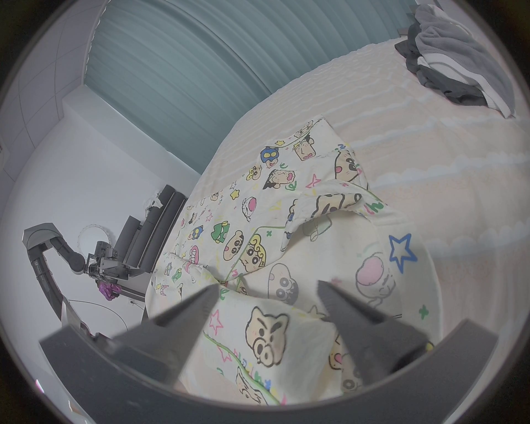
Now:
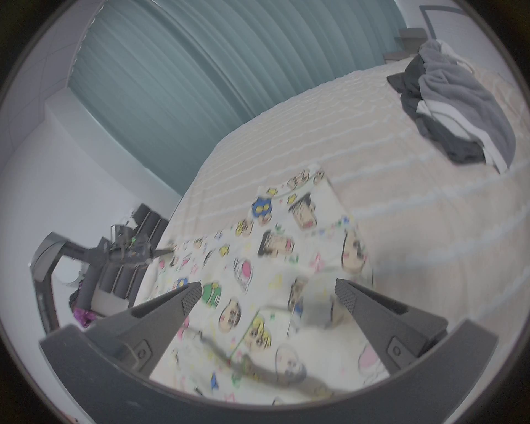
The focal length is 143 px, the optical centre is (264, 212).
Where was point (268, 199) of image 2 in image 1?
[276, 148]
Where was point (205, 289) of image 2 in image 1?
[215, 230]
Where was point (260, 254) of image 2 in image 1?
[264, 189]
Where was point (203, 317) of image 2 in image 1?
[210, 253]
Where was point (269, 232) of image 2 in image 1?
[274, 170]
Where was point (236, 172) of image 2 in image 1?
[252, 139]
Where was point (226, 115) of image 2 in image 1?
[244, 95]
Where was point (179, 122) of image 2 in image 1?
[199, 105]
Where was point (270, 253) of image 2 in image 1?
[273, 186]
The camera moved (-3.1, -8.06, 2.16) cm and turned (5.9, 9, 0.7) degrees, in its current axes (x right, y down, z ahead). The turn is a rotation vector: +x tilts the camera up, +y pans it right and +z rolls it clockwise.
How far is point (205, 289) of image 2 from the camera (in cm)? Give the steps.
Same point in image 1: (215, 230)
Lens distortion: too large to triangulate
Depth by eye ~ 23.9 cm
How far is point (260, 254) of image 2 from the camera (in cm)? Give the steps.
Same point in image 1: (264, 189)
Lens distortion: small
Without the rotation = (264, 189) rotated by (-5.9, -9, -0.7) degrees = (241, 204)
Shift in y = 204 - 254 = -50 px
Pixels from centre = 204 - 212 = -8 px
Depth = (focal length * move down - pixels from centre * move ahead) / shift = (143 * (-8.06) - (-8) * 2.16) / (-50) = (-1152.58 - (-17.28)) / (-50) = -1135.3 / (-50) = 22.7 cm
